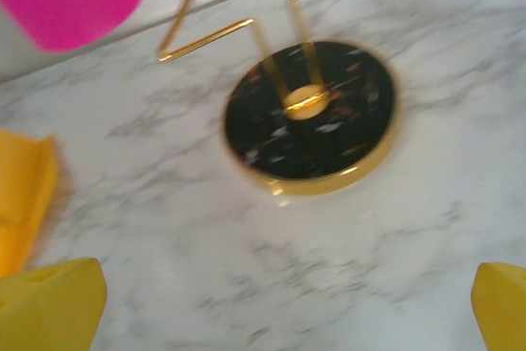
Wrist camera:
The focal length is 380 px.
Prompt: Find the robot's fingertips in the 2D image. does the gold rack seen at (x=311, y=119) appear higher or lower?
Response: higher

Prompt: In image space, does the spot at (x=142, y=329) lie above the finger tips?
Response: no

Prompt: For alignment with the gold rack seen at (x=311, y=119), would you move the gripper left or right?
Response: right

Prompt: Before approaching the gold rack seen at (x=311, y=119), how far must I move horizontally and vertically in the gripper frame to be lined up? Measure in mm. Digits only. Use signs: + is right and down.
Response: (17, 43)

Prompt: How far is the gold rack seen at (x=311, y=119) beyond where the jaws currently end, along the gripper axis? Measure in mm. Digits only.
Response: 214

